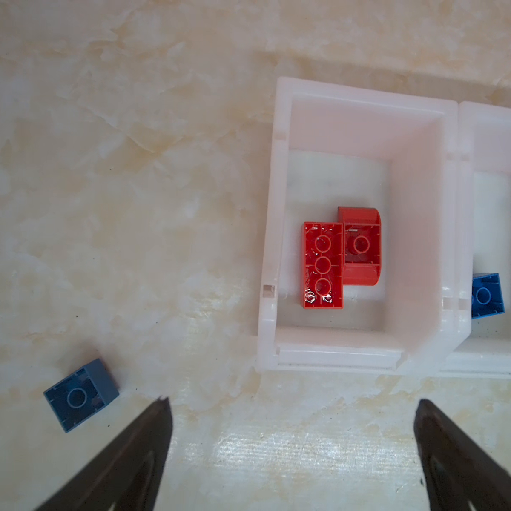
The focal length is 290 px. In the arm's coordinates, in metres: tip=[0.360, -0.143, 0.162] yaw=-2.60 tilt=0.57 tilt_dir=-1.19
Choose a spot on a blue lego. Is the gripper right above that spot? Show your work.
Blue lego: at (87, 391)
Where the gripper would land: (274, 347)
Error right in the image: about -0.133 m
Error up in the image: about -0.032 m
Image right, in the arm's axes = (cos(yaw), sin(yaw)) = (cos(-2.60), sin(-2.60)) = (-0.857, -0.516)
Image up, in the arm's axes = (-sin(yaw), cos(yaw)) = (0.516, -0.857)
Move = error right * image right + error up * image up = -0.133 * (-0.857, -0.516) + (-0.032) * (0.516, -0.857) = (0.097, 0.096) m
New position = tip + move = (0.360, -0.143) + (0.097, 0.096) = (0.457, -0.047) m
Distance to move = sqrt(0.097^2 + 0.096^2) = 0.136 m
Lined up (within 0.02 m)? 0.136 >= 0.02, so no
